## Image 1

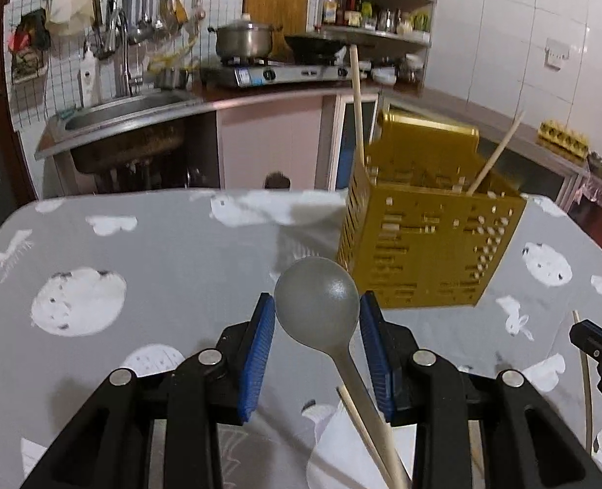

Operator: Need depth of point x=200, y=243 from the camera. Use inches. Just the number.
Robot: 13.1
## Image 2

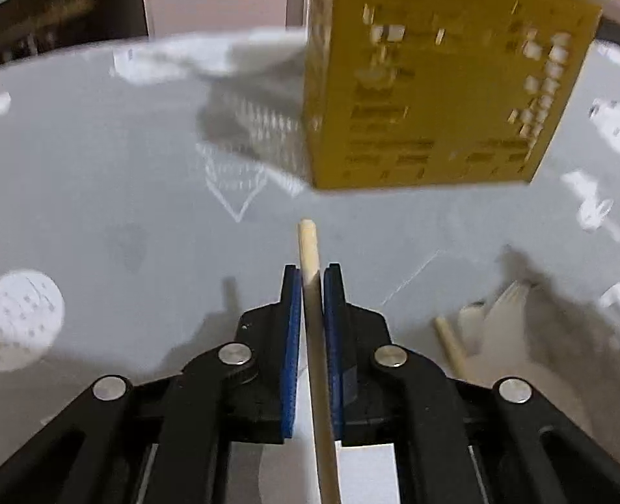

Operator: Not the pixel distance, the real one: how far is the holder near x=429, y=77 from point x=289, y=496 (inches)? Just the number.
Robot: 7.6
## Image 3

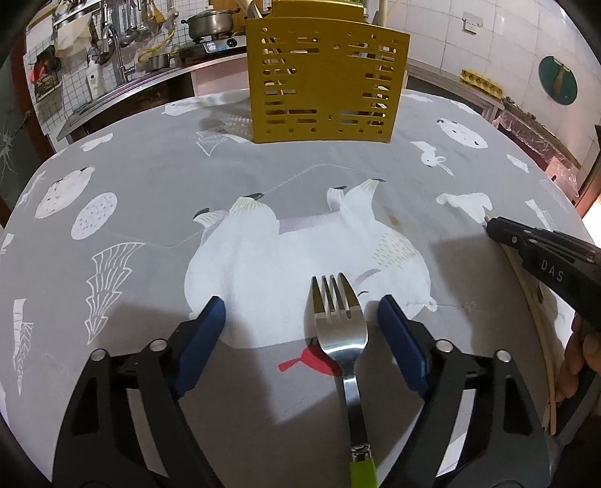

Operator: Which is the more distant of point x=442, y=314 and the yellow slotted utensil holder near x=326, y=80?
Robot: yellow slotted utensil holder near x=326, y=80
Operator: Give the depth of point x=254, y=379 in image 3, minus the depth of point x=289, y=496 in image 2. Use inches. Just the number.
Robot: -1.6
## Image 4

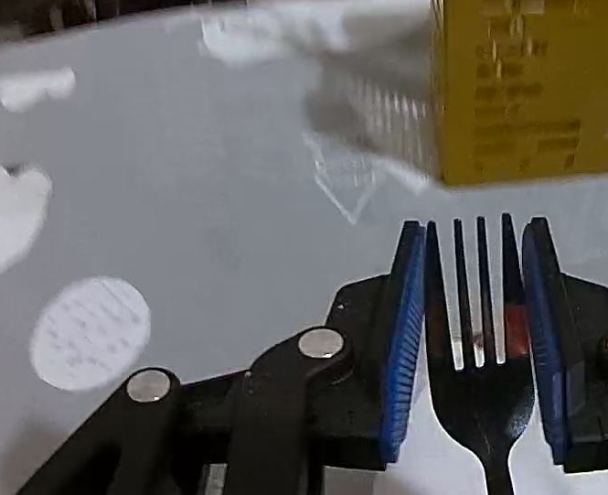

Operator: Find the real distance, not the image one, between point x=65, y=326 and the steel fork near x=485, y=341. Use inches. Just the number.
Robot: 7.8
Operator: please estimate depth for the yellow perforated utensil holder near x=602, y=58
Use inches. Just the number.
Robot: 7.9
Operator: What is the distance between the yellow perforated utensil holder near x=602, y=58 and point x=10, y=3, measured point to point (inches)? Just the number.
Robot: 39.5
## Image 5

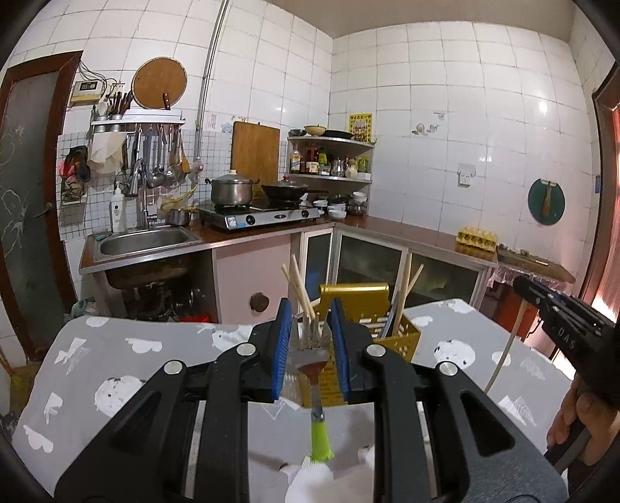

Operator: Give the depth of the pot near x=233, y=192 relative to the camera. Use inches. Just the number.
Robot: 48.4
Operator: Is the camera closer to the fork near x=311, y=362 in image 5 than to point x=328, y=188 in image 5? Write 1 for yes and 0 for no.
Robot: 1
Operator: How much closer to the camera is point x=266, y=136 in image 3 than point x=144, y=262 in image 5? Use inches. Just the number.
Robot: 24.3
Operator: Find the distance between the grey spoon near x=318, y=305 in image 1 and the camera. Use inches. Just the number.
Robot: 4.8
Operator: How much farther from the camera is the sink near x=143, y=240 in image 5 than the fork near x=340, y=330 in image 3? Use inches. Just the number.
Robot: 33.7
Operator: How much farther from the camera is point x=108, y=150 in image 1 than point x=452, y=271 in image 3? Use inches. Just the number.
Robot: 26.0
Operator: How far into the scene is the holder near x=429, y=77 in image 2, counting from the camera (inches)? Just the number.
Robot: 6.8
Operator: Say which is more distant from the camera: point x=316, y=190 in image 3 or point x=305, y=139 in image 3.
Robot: point x=305, y=139 in image 3
